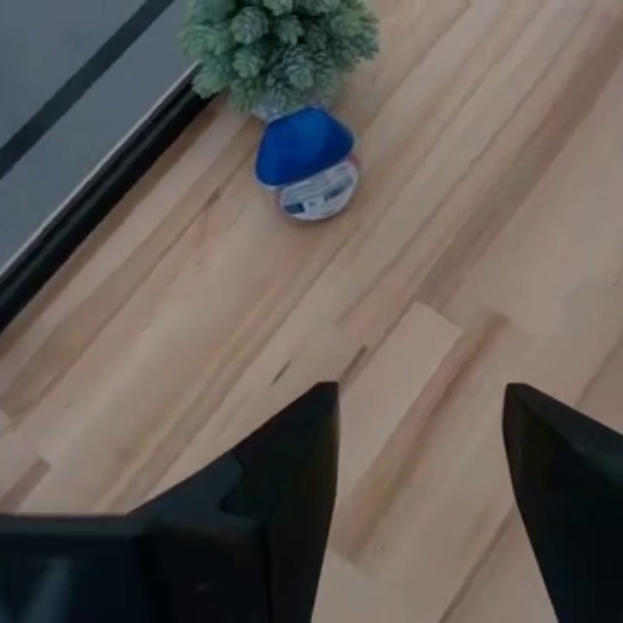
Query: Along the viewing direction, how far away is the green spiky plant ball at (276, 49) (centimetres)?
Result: 38.6 centimetres
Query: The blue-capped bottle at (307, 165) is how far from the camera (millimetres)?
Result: 371 millimetres
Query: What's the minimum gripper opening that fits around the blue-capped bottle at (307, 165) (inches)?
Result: 2.8 inches
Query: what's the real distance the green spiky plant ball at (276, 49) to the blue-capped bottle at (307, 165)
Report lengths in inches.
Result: 3.5 inches
